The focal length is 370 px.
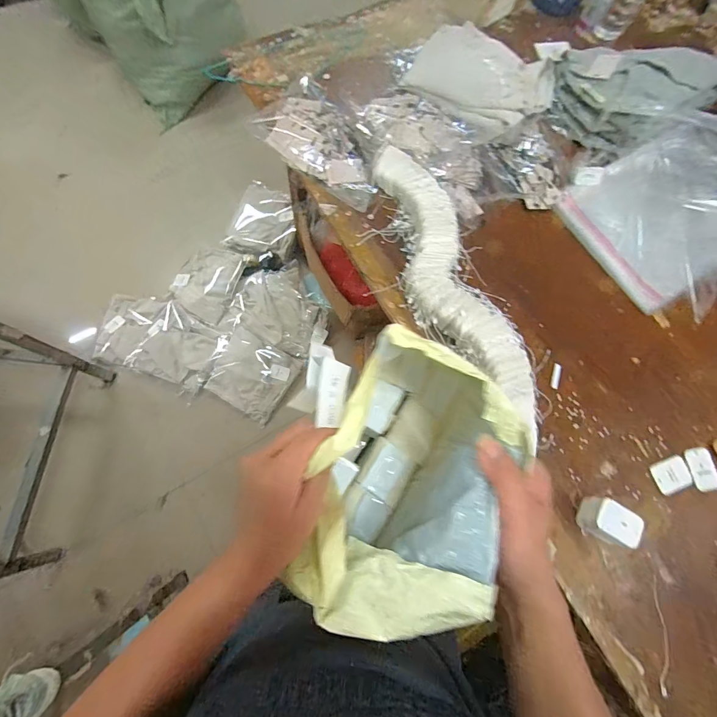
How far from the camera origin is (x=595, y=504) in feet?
1.980

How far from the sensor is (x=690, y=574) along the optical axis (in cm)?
61.7

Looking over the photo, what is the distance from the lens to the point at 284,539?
10.33 inches

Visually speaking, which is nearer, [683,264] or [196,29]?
[683,264]

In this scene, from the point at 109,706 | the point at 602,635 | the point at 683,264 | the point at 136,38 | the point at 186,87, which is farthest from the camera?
the point at 186,87

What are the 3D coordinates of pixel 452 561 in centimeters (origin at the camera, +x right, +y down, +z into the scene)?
(6.5, 14.1, 25.8)

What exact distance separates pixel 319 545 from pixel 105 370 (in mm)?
1344

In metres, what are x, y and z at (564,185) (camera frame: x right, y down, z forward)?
(0.448, -0.375, 0.809)

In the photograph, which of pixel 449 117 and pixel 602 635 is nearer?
pixel 602 635

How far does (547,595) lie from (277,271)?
133.6cm

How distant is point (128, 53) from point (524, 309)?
181.3 cm

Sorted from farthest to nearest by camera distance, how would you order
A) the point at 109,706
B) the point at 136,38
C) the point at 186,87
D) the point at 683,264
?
the point at 186,87
the point at 136,38
the point at 683,264
the point at 109,706

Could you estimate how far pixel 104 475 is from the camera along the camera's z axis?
4.100 feet

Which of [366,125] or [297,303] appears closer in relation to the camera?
[366,125]

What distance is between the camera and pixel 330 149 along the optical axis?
0.758 metres

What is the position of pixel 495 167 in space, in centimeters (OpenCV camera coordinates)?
(28.8, -40.1, 78.4)

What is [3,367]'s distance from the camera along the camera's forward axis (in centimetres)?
127.2

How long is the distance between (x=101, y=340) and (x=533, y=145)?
146.1 centimetres

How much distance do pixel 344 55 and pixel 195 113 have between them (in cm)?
115.6

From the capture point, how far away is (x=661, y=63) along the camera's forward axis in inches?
30.39

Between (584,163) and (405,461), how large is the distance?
0.782 metres

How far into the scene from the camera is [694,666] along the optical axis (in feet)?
1.910

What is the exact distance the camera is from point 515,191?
77.5 centimetres
